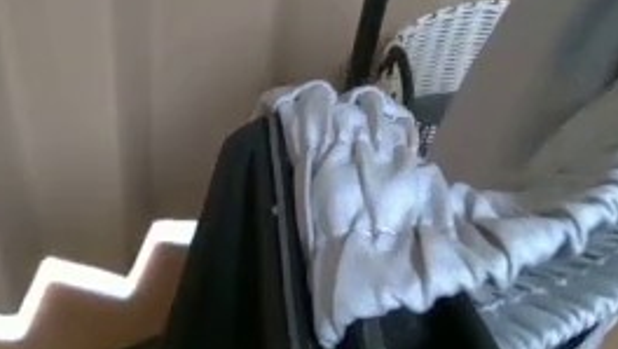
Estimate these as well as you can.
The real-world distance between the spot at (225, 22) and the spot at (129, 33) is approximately 13.3 cm.
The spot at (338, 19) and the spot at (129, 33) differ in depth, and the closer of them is the spot at (129, 33).
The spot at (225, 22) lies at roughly 94.5 cm from the camera.
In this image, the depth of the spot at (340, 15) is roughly 104.4 cm.
